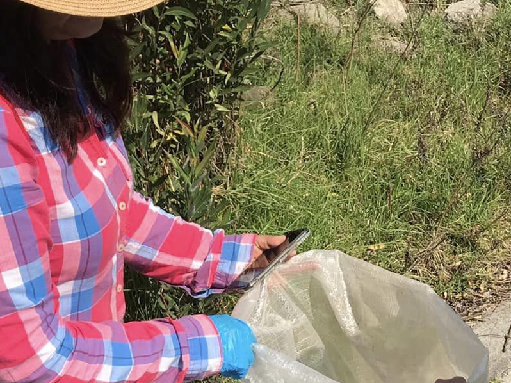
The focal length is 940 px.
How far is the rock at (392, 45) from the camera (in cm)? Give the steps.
Edge pixels: (371, 38), (409, 48)
True size ≈ 21.2 cm
Apparent size = √((409 - 371)² + (48 - 38)²) = 39 px
Depth = focal length × true size / apparent size = 940 × 21.2 / 39 = 511.0 cm
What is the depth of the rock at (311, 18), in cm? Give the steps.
Edge pixels: (287, 6), (341, 26)
True size ≈ 30.5 cm
Apparent size = √((341 - 287)² + (26 - 6)²) = 58 px
Depth = focal length × true size / apparent size = 940 × 30.5 / 58 = 494.3 cm
